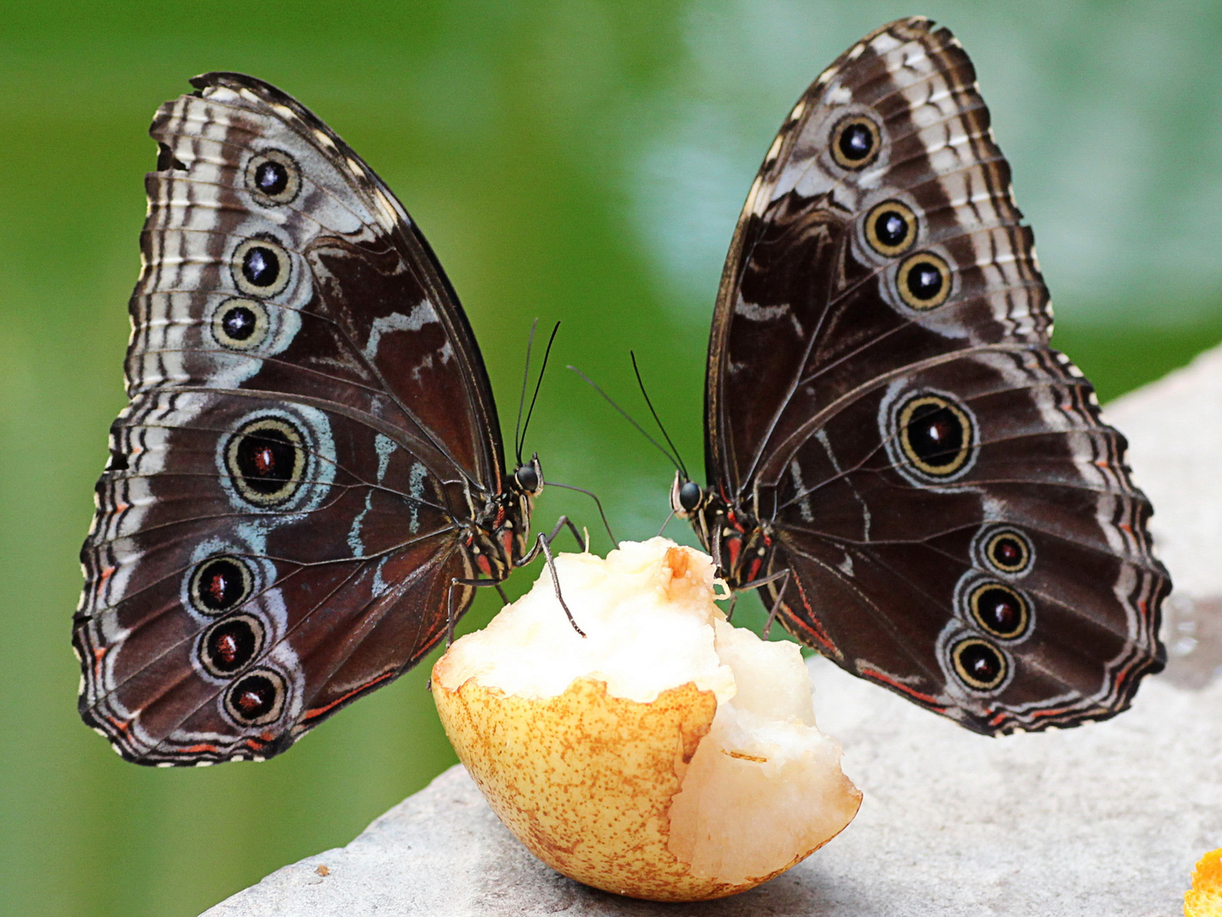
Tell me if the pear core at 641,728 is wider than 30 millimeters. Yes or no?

yes

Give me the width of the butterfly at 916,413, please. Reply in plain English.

It's about 51 millimeters across.

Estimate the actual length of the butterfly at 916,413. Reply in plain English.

It's about 83 millimeters long.

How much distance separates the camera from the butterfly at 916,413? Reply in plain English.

I'd say 220 millimeters.

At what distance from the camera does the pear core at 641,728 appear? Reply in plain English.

Looks like 179 millimeters.

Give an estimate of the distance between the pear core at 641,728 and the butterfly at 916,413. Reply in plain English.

Looks like 63 millimeters.

